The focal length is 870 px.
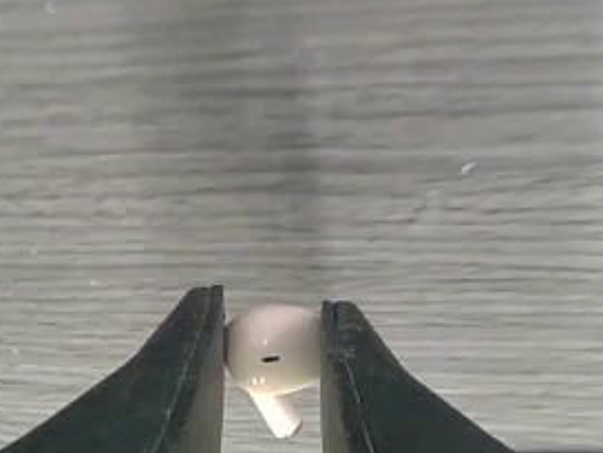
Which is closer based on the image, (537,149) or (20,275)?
(537,149)

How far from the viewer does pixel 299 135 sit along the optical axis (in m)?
0.160

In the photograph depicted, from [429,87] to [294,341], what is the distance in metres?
0.050

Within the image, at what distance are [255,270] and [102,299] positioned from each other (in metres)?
0.034

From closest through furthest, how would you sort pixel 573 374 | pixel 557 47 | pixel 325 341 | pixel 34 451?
pixel 34 451 < pixel 325 341 < pixel 557 47 < pixel 573 374

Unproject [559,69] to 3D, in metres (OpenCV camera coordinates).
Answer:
(0.044, -0.027, 0.149)

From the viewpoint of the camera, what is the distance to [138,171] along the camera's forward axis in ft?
0.549

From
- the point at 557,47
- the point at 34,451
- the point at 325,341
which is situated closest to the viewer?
the point at 34,451

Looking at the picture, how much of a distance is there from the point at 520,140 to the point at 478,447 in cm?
8.2

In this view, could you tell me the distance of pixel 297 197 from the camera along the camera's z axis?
165mm

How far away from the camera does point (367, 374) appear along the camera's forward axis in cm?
10.7

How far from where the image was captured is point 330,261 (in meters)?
0.168

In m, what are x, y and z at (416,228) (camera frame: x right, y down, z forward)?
(0.022, 0.000, 0.163)

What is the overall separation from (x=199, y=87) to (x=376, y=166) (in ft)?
0.117

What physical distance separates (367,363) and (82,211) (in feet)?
0.271

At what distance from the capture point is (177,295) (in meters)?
0.176

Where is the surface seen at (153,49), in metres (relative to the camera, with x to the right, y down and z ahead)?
(-0.027, -0.032, 0.158)

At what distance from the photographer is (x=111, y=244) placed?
0.174 m

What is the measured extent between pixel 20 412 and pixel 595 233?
0.421 feet

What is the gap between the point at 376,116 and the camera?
0.157m

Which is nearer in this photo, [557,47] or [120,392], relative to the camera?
[120,392]

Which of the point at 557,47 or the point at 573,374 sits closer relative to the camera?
the point at 557,47

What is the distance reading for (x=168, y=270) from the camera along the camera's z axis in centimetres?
17.4
